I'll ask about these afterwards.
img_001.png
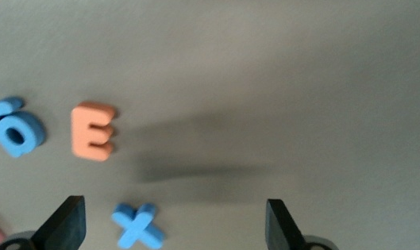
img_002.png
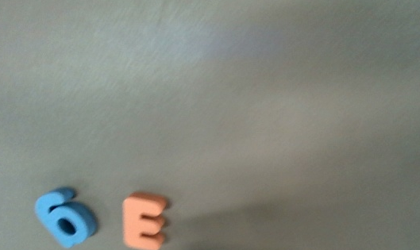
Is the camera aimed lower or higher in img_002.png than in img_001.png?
Higher.
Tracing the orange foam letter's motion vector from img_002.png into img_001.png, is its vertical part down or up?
Up.
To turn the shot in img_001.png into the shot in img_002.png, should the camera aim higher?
Yes.
